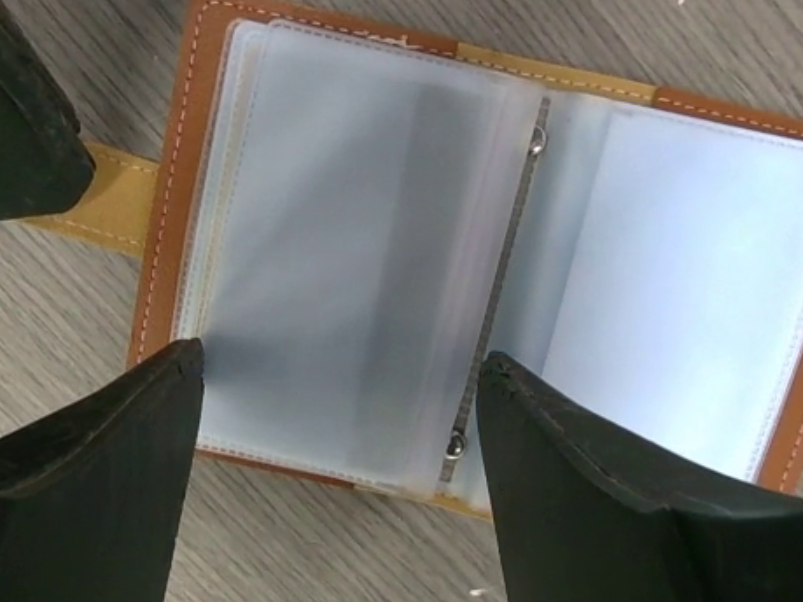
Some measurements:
1. What depth does the camera see the card holder at (x=359, y=175) at? Give it in centimeters.
Approximately 14.9 centimeters
2. How long do you think the card holder at (x=359, y=175) is? Give it in centimeters.
Approximately 9.8 centimeters
3. Do you know how wide the card holder at (x=359, y=175) is? Give it in centimeters.
Approximately 6.8 centimeters
